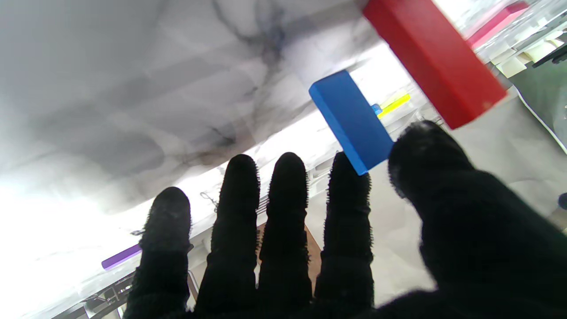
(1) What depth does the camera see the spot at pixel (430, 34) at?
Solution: The distance between the lens and the spot at pixel (430, 34) is 0.064 m.
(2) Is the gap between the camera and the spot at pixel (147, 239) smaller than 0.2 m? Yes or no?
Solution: Yes
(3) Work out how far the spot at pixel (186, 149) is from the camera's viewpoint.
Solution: The distance from the camera to the spot at pixel (186, 149) comes out to 0.093 m.
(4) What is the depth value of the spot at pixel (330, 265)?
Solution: Looking through the camera, the spot at pixel (330, 265) is about 0.102 m away.
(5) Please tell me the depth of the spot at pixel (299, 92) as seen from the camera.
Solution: Relative to the camera, the spot at pixel (299, 92) sits at a depth of 0.104 m.
